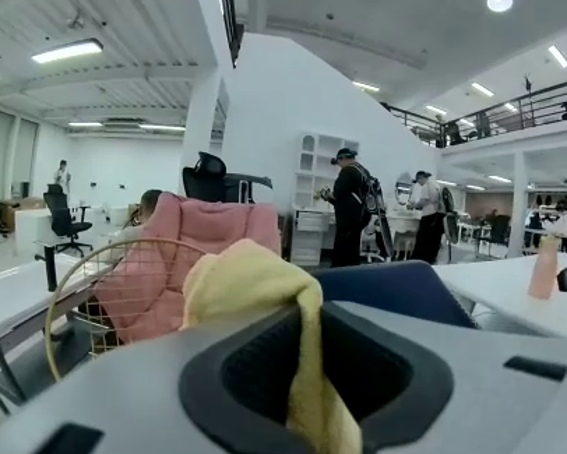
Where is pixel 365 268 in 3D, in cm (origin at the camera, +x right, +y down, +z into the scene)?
(11.5, 6.2, 28.5)

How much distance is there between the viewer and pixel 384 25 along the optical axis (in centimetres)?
380.6

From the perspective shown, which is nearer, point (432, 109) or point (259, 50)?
point (259, 50)

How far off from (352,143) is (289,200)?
1.353 m

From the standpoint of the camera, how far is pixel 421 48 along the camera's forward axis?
13.825 ft

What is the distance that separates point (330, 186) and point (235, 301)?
3.119 metres

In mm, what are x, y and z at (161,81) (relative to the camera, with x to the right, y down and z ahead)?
(-1990, -2197, 2644)

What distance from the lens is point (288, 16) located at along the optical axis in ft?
13.577

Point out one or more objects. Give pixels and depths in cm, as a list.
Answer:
- chair [402, 288]: 28.8 cm
- cloth [270, 295]: 11.1 cm

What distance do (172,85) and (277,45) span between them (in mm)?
1869

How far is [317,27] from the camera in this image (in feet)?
14.601

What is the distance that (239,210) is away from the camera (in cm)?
113.4

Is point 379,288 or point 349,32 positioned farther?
point 349,32

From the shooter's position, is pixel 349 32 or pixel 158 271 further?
pixel 349 32

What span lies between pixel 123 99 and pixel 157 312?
4.553m

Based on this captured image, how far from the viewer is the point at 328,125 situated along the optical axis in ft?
9.793

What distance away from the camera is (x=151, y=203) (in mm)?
1192

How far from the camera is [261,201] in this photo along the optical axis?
1966 millimetres
